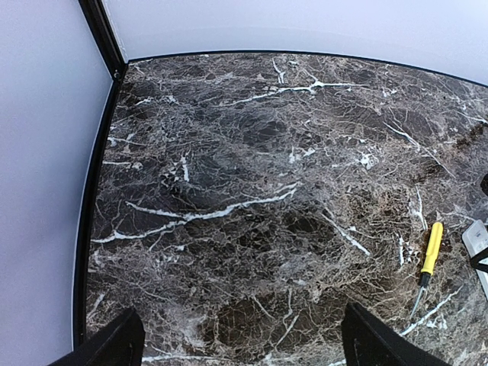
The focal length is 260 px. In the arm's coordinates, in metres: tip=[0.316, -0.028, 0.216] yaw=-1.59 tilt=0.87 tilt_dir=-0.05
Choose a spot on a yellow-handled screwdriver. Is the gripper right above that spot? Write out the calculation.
Yellow-handled screwdriver: pixel (436, 234)
Spot straight below the gripper: (237, 309)
Offset right in the image: about 0.286 m
Offset up in the image: about 0.069 m
Image right, in the arm's axes = (cos(yaw), sin(yaw)) = (cos(-1.59), sin(-1.59)) = (-0.019, -1.000)
Image up, in the arm's axes = (-sin(yaw), cos(yaw)) = (1.000, -0.019)
Move = offset right * image right + offset up * image up = 0.286 * (-0.019, -1.000) + 0.069 * (1.000, -0.019) = (0.064, -0.287) m
New position = tip + move = (0.316, -0.028) + (0.064, -0.287) = (0.380, -0.315) m
Length of the move = sqrt(0.064^2 + (-0.287)^2) = 0.294 m
Lined up (within 0.02 m)? 0.294 >= 0.02, so no
